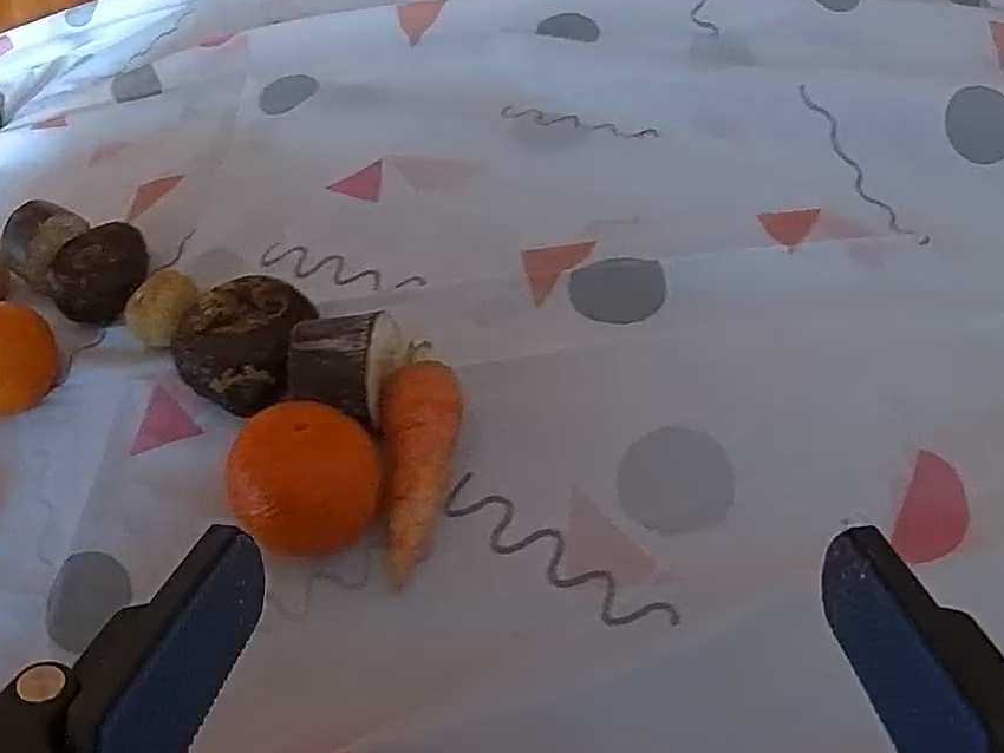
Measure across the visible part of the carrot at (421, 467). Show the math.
Real span ≈ 5.2 cm
Opposite edges: (421, 359), (421, 560)
Span in pixels = 560 - 359 = 201 px
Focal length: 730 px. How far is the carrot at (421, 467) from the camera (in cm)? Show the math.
Depth = focal length · real span / span in pixels = 730 · 5.2 / 201 = 18.9 cm
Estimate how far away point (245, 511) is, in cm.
15.7
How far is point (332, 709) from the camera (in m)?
0.143
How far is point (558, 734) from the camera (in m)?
0.136
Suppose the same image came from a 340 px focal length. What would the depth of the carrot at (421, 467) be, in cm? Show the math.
Depth = focal length · real span / span in pixels = 340 · 5.2 / 201 = 8.8 cm
